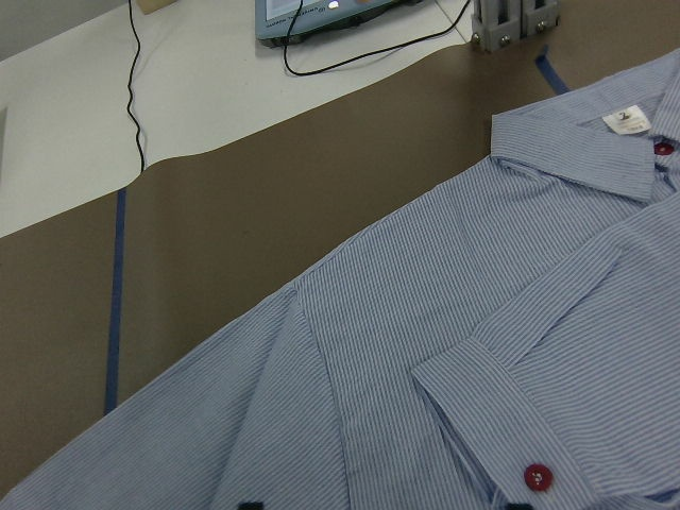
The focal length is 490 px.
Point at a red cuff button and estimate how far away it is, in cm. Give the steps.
Pixel: (537, 475)
Edge pixels: (525, 478), (551, 478)
Size in pixels = 551 - 525 = 26 px
Real size ≈ 1.3 cm
Distance = focal length · real size / size in pixels = 490 · 1.3 / 26 = 24.5 cm
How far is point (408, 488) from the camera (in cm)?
26.7
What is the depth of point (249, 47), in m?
0.761
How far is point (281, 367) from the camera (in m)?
0.326
